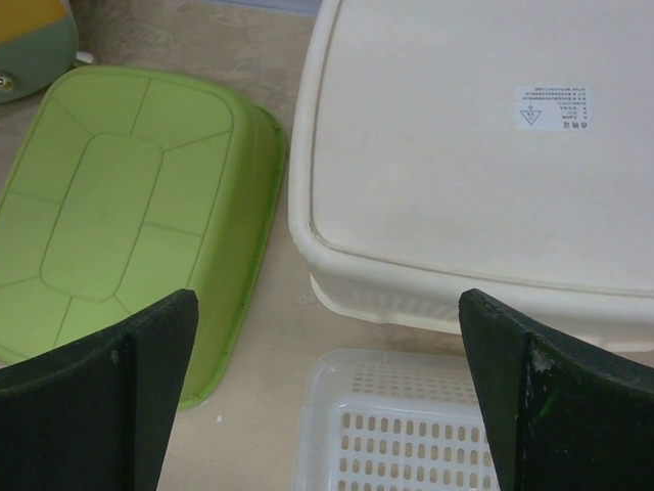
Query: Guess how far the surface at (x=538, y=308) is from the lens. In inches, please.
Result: 9.9
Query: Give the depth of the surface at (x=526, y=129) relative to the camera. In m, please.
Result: 0.274
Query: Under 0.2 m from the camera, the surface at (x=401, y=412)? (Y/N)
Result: N
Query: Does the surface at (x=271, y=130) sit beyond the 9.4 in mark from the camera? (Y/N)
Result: Y
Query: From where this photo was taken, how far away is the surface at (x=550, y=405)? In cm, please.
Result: 9.0
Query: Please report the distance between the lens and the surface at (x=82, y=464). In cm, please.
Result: 7.9
